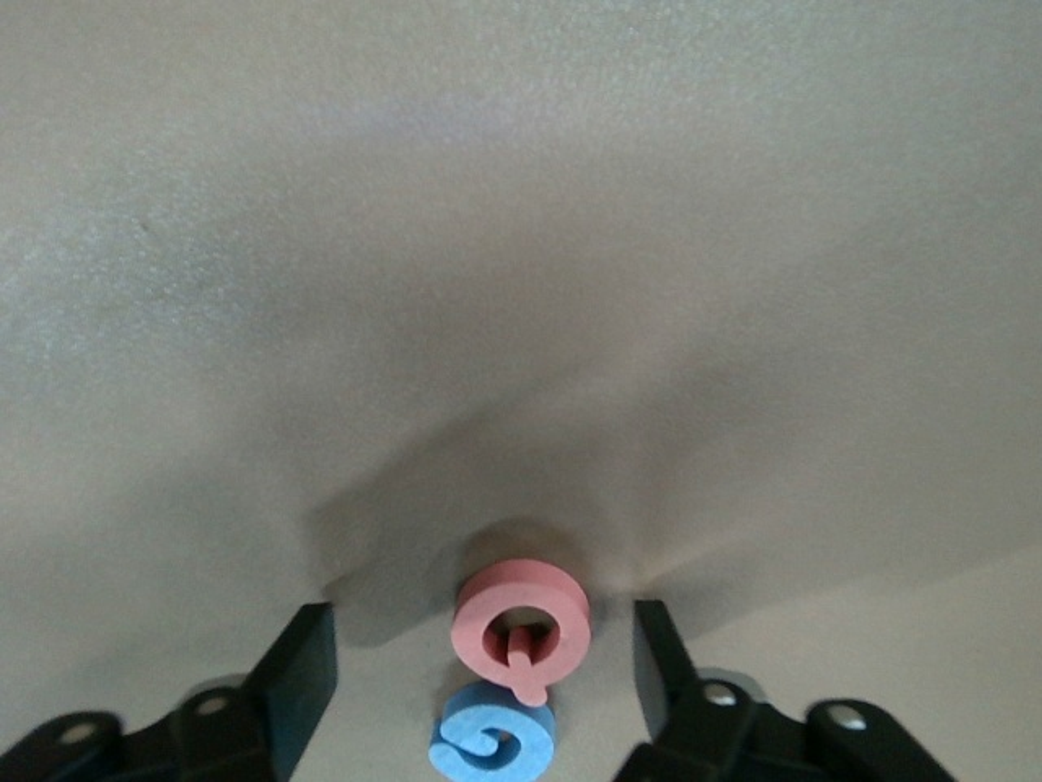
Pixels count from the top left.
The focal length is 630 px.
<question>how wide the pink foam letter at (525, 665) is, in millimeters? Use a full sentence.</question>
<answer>The real-world width of the pink foam letter at (525, 665) is close to 32 millimeters.</answer>
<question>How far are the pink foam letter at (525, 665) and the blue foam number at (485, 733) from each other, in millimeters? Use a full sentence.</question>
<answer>Taking depth into account, the pink foam letter at (525, 665) and the blue foam number at (485, 733) are 25 millimeters apart.</answer>
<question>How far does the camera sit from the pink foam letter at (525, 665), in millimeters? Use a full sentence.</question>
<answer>By my estimate, the pink foam letter at (525, 665) is 146 millimeters from the camera.</answer>
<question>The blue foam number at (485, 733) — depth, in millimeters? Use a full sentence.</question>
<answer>The distance from the camera to the blue foam number at (485, 733) comes out to 156 millimeters.</answer>
